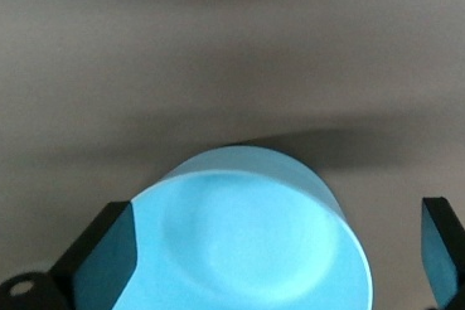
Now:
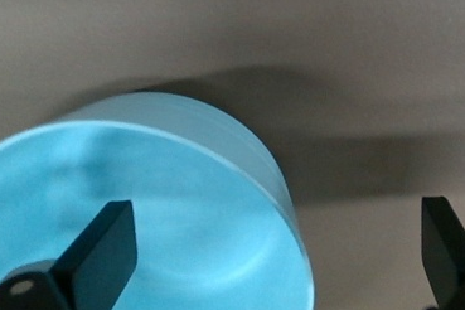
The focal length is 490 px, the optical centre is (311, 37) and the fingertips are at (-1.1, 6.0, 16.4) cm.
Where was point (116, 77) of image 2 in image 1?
[194, 143]
